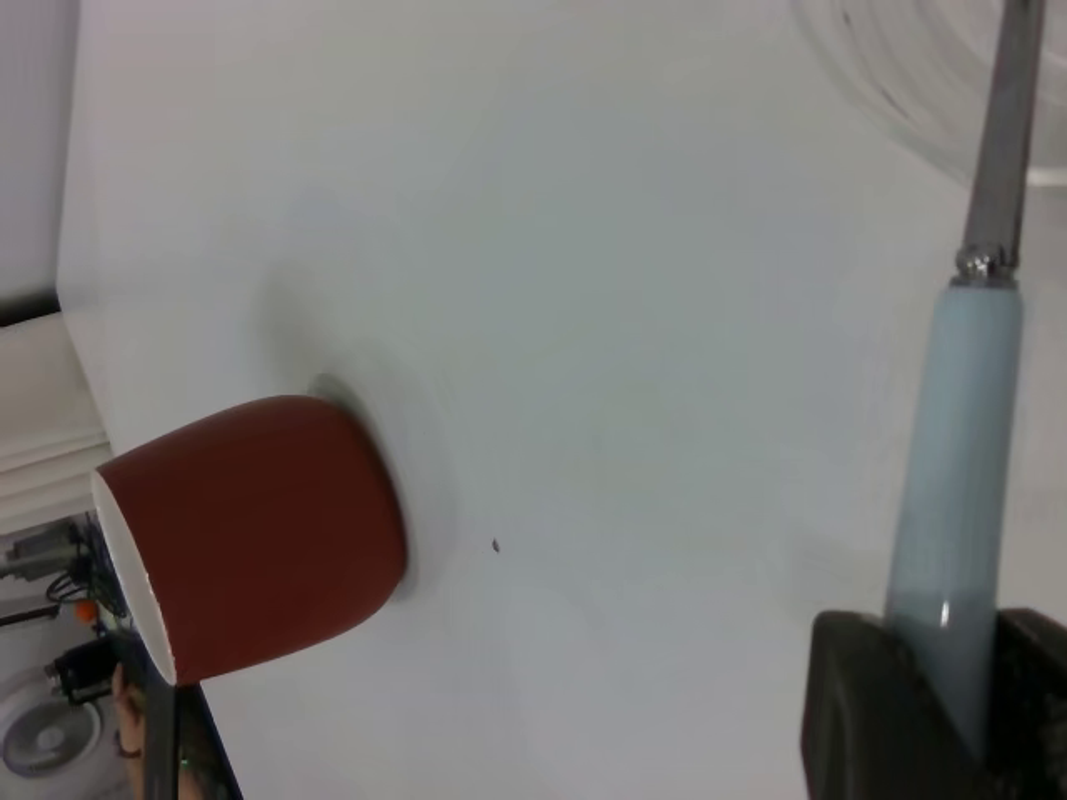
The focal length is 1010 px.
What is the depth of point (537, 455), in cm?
26.9
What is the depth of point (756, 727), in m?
0.225
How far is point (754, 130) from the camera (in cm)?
17.5
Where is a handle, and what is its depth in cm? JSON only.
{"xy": [946, 550], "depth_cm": 11.4}
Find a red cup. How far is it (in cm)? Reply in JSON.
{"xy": [254, 525], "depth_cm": 33.1}
